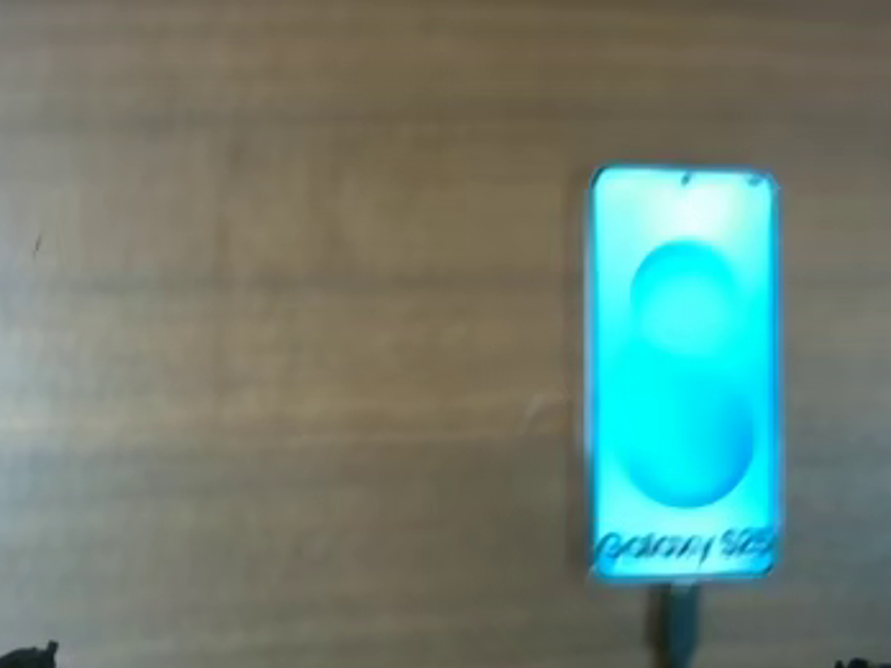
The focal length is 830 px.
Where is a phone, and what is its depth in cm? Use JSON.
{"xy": [684, 421], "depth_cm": 29.1}
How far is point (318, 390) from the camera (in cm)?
27.9
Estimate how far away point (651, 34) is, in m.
0.300
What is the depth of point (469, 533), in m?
0.287
